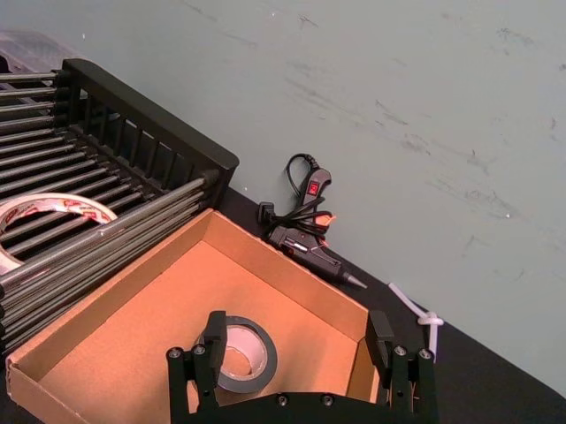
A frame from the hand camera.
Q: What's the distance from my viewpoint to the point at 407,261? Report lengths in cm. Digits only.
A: 41.1
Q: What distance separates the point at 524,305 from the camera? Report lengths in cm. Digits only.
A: 38.5
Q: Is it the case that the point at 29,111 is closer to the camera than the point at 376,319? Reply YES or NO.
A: NO
